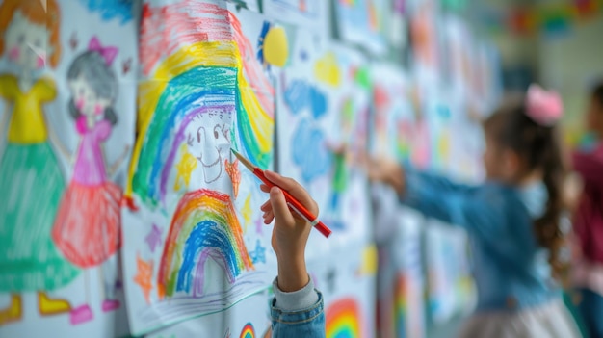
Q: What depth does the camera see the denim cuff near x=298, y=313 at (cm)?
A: 104.5cm
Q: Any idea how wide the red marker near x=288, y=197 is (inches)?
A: 0.3in
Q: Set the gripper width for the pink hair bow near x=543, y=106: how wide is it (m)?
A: 0.094m
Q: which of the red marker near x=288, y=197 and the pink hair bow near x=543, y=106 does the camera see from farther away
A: the pink hair bow
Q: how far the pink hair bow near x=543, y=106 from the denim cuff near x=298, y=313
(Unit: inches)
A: 38.5in
